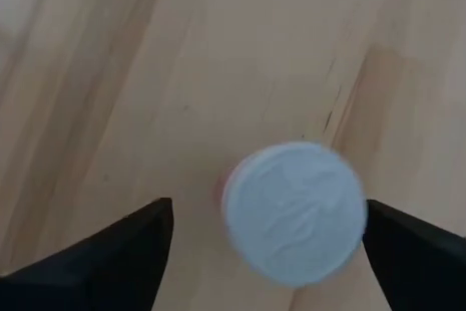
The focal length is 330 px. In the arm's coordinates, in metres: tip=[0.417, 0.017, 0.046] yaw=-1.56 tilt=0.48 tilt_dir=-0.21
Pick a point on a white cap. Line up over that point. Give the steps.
White cap: pixel (295, 208)
Where the gripper would land: (272, 217)
Error right in the picture ≈ 0.002 m
Error up in the picture ≈ 0.003 m
Picture right, in the arm's axes = (cos(yaw), sin(yaw)) = (cos(-1.56), sin(-1.56)) = (0.011, -1.000)
Picture up, in the arm's axes = (-sin(yaw), cos(yaw)) = (1.000, 0.011)
Move = error right · picture right + error up · picture up = 0.002 · (0.011, -1.000) + 0.003 · (1.000, 0.011) = (0.003, -0.002) m
Goal = tip + move = (0.417, 0.017) + (0.003, -0.002) = (0.420, 0.015) m
Distance to move = √(0.003² + (-0.002)²) = 0.004 m
Lined up to begin with (within 0.02 m)? 0.004 < 0.02, so yes
